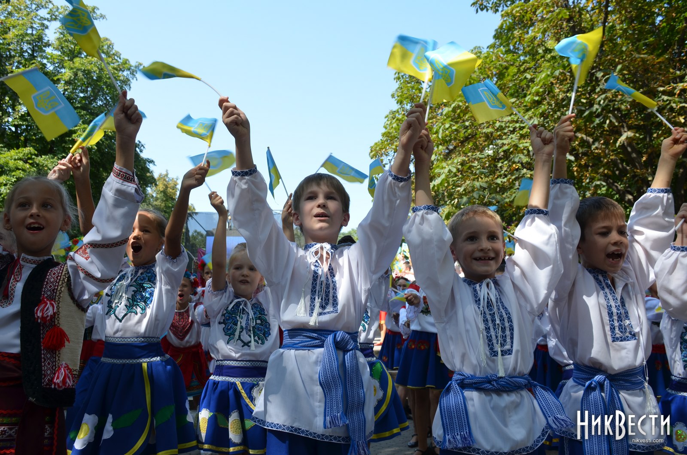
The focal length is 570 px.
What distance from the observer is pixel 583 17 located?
9.39 m

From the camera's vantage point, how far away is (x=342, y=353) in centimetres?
267

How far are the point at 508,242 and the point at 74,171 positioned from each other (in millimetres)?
5063

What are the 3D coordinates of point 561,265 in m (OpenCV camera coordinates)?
(1.06, 0.19, 2.78)

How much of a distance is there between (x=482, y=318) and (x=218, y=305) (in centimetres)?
242

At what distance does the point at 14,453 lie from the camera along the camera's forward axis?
92.1 inches

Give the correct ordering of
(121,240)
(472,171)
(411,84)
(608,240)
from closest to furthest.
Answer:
(121,240), (608,240), (472,171), (411,84)

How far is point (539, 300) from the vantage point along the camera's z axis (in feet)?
9.11

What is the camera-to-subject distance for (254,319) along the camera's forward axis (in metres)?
4.46

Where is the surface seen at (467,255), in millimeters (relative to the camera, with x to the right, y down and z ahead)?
(625, 140, 2891)

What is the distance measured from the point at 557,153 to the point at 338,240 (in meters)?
1.75

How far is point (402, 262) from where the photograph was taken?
14258 mm

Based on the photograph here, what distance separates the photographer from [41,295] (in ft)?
8.13

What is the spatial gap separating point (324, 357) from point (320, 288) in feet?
1.13

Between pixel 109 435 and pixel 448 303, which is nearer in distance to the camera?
pixel 448 303

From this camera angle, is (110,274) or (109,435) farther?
(109,435)

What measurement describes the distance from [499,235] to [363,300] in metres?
0.78

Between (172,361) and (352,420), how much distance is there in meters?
1.95

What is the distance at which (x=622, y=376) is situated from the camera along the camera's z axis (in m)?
2.95

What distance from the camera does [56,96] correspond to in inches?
114

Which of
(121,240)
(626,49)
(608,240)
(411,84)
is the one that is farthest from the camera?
(411,84)

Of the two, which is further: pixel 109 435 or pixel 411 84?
pixel 411 84

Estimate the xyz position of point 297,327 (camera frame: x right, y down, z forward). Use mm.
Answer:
(-220, 476, 2729)
